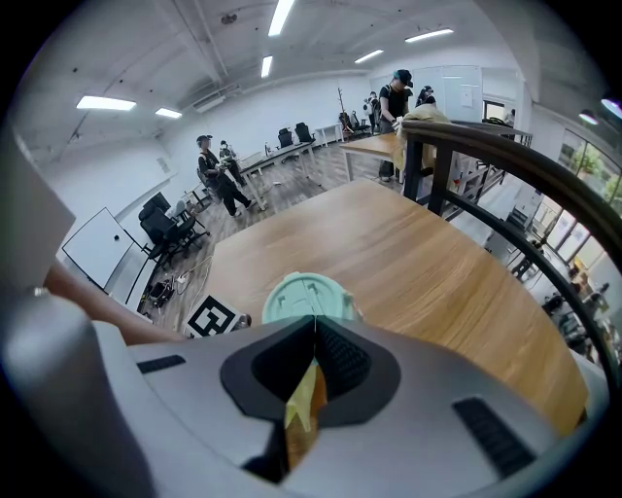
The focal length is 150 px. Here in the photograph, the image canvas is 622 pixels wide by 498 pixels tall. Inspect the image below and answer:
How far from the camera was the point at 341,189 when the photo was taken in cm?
64.7

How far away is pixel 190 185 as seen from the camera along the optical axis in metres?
3.919

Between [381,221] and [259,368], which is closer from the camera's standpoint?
[259,368]

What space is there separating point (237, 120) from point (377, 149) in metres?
5.147

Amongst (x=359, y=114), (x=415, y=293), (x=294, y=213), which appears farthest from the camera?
(x=359, y=114)

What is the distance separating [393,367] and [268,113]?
5943mm

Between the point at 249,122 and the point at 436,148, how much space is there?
5.610 meters

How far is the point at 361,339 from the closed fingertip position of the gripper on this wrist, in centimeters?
4.9

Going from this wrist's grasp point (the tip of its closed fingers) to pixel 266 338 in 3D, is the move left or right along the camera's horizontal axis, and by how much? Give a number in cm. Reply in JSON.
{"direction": "left", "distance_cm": 1.9}

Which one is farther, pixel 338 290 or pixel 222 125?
pixel 222 125

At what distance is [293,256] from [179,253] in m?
3.480

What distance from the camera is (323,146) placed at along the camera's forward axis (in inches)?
190.75

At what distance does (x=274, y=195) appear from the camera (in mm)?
2860

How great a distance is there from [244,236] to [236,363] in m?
0.616

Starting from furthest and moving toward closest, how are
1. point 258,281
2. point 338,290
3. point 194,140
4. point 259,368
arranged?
point 194,140 → point 258,281 → point 338,290 → point 259,368

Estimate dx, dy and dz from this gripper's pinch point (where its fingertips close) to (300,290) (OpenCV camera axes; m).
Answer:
(-0.009, -0.003, 0.047)

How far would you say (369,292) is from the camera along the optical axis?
0.299 m

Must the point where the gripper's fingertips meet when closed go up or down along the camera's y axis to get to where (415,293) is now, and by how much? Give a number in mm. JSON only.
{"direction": "down", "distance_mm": 49}

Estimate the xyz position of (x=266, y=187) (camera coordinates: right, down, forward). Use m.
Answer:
(-1.197, -1.408, 3.371)

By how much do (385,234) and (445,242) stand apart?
6.68 inches

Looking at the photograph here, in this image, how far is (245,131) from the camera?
3.847 metres

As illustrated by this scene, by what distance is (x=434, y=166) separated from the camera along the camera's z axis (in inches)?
15.56

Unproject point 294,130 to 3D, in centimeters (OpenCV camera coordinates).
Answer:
(-70.4, -389.9, 426.7)

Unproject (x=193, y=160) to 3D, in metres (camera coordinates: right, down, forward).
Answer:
(-3.963, -2.724, 3.575)

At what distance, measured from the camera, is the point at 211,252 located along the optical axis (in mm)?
2080

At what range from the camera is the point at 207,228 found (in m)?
2.820

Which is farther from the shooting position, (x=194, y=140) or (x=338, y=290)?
(x=194, y=140)
